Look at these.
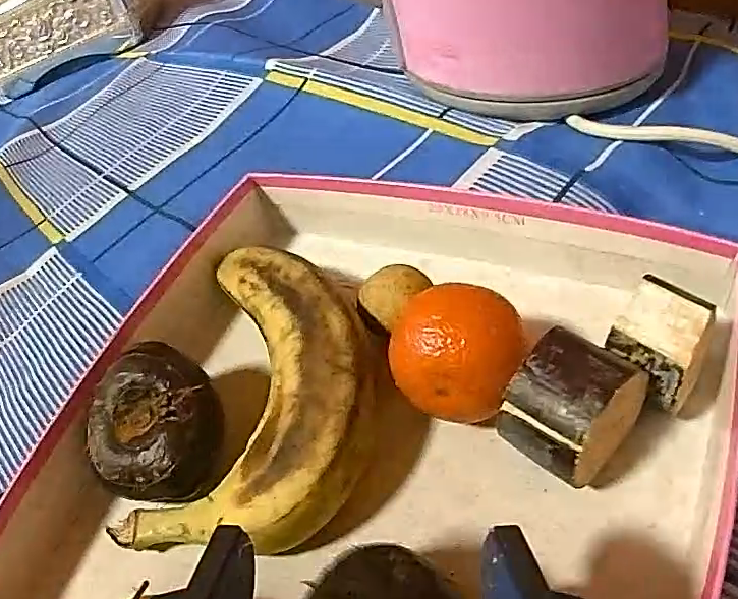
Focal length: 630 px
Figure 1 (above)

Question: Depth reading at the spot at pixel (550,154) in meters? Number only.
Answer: 0.251

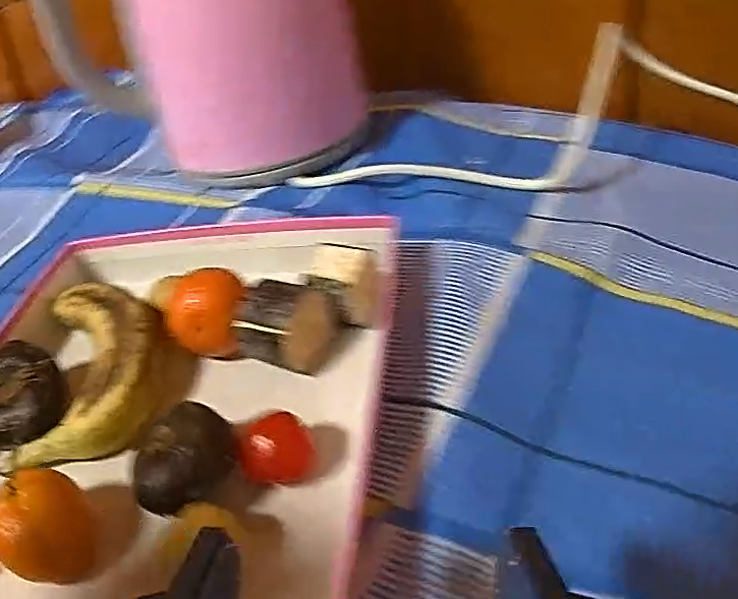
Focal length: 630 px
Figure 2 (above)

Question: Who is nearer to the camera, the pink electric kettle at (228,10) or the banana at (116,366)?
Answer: banana

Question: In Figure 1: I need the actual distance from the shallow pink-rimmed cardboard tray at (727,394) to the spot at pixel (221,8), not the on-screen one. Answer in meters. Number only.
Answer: 0.505

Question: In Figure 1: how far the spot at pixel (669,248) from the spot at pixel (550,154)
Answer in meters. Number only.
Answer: 0.088

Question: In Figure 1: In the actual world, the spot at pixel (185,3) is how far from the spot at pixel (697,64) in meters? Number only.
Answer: 0.462

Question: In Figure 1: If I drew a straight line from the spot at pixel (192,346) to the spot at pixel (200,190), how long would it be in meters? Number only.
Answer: 0.113

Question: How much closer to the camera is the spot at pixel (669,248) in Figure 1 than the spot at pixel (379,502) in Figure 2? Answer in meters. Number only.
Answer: 0.027

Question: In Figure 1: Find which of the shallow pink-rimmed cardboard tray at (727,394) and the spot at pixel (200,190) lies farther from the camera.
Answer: spot at pixel (200,190)

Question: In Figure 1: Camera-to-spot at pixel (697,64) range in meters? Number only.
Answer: 0.283

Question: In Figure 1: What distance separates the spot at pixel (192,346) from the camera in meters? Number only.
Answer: 0.220

